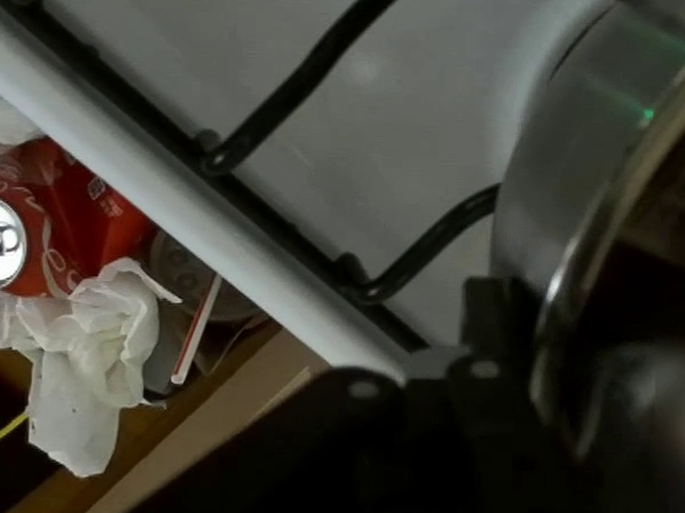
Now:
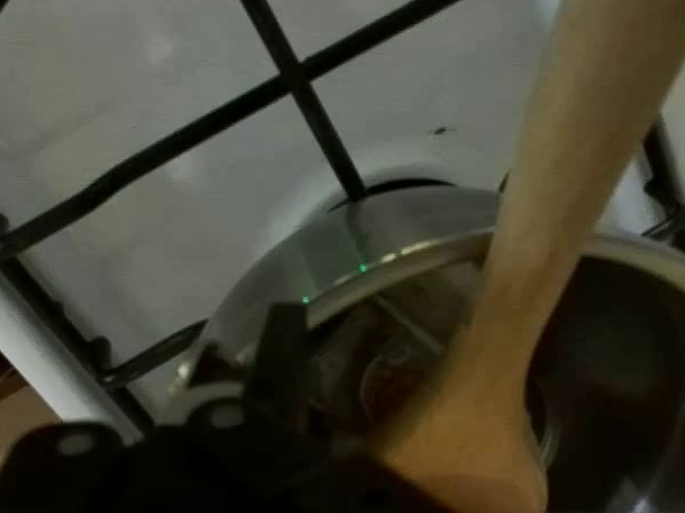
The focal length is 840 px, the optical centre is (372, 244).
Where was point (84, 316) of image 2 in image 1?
[321, 234]
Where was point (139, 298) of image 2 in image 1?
[374, 203]
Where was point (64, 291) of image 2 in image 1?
[293, 210]
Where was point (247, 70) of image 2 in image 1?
out of view
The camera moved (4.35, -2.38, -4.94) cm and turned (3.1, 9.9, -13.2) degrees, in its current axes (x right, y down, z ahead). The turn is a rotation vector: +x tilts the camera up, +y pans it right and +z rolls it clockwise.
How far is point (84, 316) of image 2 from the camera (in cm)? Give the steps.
Match in image 1: (321, 234)
Lens distortion: small
With the camera's turn undone = (321, 234) rotated by (-3.1, -9.9, 13.2) degrees = (172, 251)
Shift in x = 172 - 84 = 88 px
Pixels from centre = 172 - 372 = -200 px
Depth = (focal length * move right - pixels from centre * move ahead) / shift = (840 * 4.35 - (-200) * (-4.94)) / 88 = (3654 - 988) / 88 = 2666 / 88 = 30.3 cm
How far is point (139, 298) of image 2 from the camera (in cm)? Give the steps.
Match in image 1: (374, 203)
Lens distortion: small
With the camera's turn undone = (374, 203) rotated by (-3.1, -9.9, 13.2) degrees = (233, 233)
Shift in x = 233 - 139 = 94 px
Pixels from centre = 233 - 372 = -139 px
Depth = (focal length * move right - pixels from centre * move ahead) / shift = (840 * 4.35 - (-139) * (-4.94)) / 94 = (3654 - 686.66) / 94 = 2967.34 / 94 = 31.6 cm
